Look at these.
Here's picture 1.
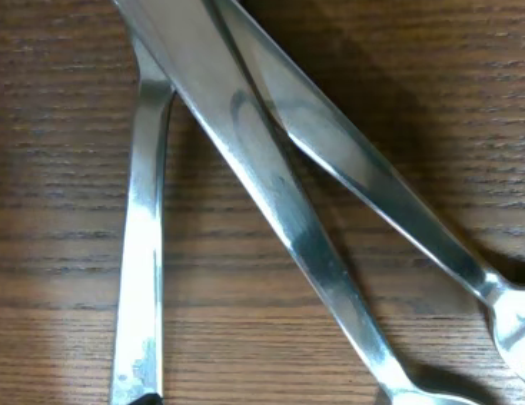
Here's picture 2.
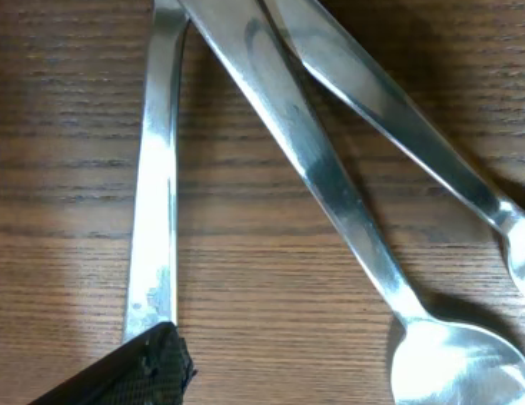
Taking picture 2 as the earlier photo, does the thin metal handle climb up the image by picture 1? no
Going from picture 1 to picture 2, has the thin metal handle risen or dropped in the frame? risen
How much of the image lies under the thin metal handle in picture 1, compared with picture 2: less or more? less
